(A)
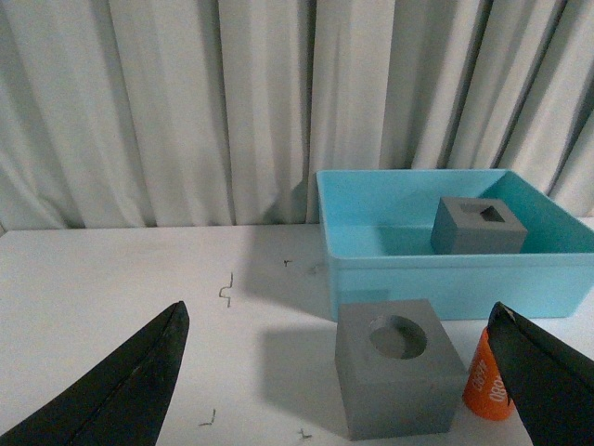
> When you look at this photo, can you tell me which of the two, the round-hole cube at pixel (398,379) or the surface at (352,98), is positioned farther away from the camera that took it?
the surface at (352,98)
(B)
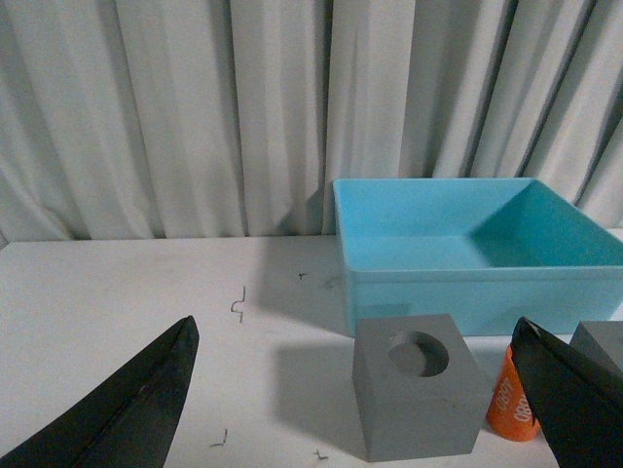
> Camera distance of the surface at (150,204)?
approx. 60.9 cm
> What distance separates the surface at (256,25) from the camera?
approx. 45.4 cm
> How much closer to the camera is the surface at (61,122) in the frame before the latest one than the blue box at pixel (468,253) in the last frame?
8.0 cm
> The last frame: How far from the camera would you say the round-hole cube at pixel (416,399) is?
approx. 28.5 cm
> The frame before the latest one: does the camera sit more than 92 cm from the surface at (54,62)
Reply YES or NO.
NO
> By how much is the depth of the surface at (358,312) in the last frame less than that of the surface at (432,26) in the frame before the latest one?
6.8 cm
